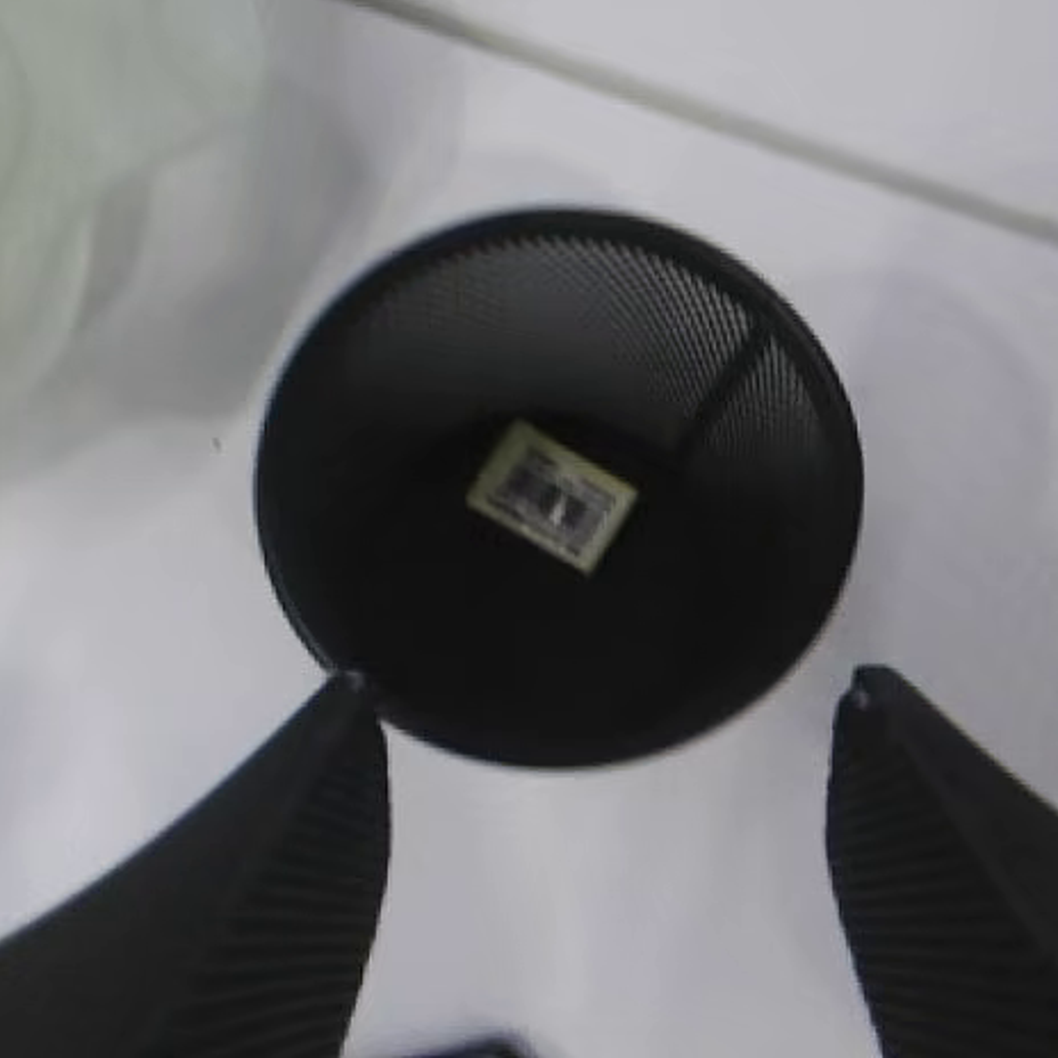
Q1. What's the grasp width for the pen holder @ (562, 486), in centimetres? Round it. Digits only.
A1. 8

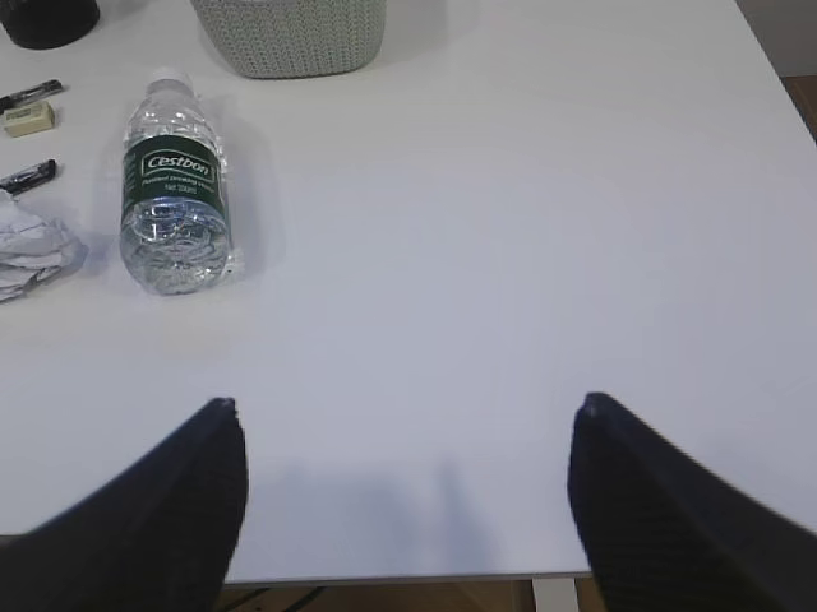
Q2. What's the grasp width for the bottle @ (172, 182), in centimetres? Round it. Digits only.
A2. 6

